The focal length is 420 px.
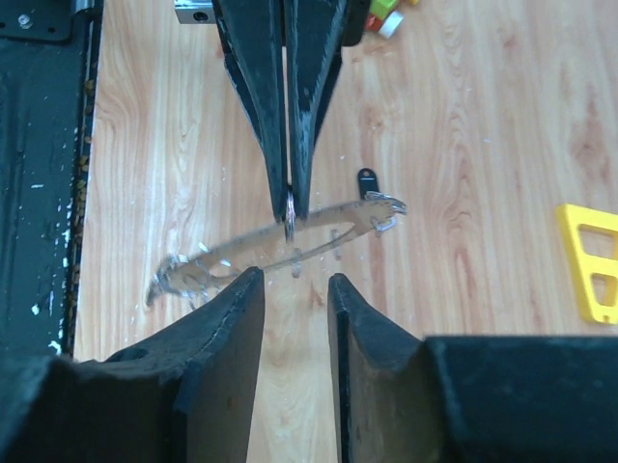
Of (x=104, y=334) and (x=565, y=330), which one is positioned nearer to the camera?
(x=104, y=334)

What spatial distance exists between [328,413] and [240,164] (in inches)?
9.55

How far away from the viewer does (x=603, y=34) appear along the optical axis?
21.50 inches

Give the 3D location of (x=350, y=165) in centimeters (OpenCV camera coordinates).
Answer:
(4.2, -6.8, 42.3)

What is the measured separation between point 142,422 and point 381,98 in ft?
1.45

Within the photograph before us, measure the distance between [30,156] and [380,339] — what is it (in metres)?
0.39

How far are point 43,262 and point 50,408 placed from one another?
366mm

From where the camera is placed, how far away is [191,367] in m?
0.07

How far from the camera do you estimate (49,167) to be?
1.182ft

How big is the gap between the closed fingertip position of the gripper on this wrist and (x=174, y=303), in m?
0.24

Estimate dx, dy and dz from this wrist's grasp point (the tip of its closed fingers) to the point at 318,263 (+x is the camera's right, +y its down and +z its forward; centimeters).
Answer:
(1.4, 1.3, 24.5)

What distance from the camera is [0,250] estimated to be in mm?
338

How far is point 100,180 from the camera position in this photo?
36.8cm

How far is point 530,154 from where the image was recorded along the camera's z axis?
0.48 metres

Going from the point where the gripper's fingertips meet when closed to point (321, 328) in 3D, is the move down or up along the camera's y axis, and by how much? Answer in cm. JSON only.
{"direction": "down", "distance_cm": 7.2}

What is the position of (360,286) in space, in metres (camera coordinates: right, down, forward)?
(0.050, 0.053, 0.398)

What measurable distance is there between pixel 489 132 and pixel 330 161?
196 millimetres

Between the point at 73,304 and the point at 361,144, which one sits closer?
the point at 73,304

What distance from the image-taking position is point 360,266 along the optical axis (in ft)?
1.32

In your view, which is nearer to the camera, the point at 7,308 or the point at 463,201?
the point at 7,308

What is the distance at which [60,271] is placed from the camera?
1.134 ft

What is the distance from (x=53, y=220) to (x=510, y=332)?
1.460ft

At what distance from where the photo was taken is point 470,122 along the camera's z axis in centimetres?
46.8

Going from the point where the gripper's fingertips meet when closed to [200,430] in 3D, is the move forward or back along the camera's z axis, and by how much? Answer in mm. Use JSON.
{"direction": "back", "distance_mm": 79}

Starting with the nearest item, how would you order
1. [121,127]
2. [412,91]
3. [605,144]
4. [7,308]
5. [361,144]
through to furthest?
[7,308]
[121,127]
[361,144]
[412,91]
[605,144]

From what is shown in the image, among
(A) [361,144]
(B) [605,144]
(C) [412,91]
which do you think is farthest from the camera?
(B) [605,144]

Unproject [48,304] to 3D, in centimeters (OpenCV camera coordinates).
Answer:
(-21.4, 6.0, 33.9)
